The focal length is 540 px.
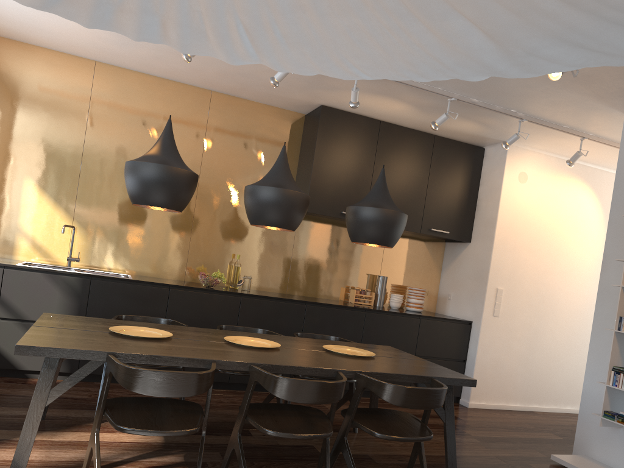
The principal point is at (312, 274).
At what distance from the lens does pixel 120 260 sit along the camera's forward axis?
511cm

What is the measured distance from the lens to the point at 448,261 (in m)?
6.28

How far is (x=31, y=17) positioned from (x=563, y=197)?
17.4 feet

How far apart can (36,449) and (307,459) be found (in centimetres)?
156

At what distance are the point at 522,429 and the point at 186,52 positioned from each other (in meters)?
5.06

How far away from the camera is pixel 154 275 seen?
523 cm

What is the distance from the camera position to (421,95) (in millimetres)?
4579

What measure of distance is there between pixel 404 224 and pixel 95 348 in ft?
6.57

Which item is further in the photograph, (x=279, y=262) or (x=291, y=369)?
(x=279, y=262)

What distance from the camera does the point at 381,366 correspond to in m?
3.24

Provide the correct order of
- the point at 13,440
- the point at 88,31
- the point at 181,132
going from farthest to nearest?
the point at 181,132 > the point at 88,31 > the point at 13,440

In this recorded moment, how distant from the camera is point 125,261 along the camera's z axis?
5133mm

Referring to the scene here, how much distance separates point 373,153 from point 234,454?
3.35 meters

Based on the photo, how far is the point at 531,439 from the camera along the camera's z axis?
186 inches

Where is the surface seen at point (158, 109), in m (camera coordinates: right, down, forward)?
(-1.47, -1.57, 5.15)

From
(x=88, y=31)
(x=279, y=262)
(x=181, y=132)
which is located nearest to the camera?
(x=88, y=31)

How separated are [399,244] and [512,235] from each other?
48.0 inches

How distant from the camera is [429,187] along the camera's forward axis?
5.71m

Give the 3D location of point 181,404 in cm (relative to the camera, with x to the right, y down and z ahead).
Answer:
(-67, 67, 278)

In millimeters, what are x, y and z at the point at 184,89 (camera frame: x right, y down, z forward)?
(-1237, -1794, 5219)

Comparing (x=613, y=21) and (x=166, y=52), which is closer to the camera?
(x=613, y=21)

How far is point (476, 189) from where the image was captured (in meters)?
5.92

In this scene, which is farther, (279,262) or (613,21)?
(279,262)
